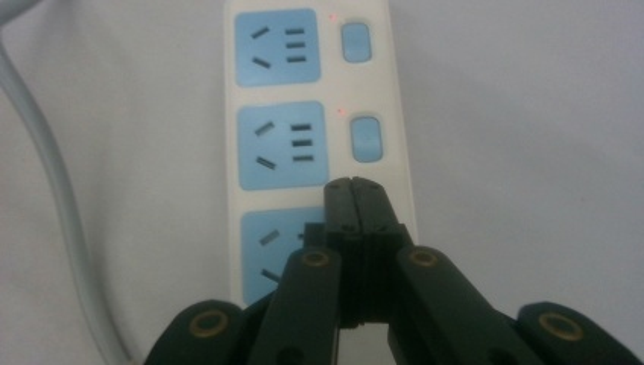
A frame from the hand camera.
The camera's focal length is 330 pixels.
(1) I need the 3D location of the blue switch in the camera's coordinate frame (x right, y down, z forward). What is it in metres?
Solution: (0.017, -0.017, 0.128)
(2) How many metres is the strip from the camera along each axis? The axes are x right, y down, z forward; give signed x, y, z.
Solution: (-0.003, -0.027, 0.129)
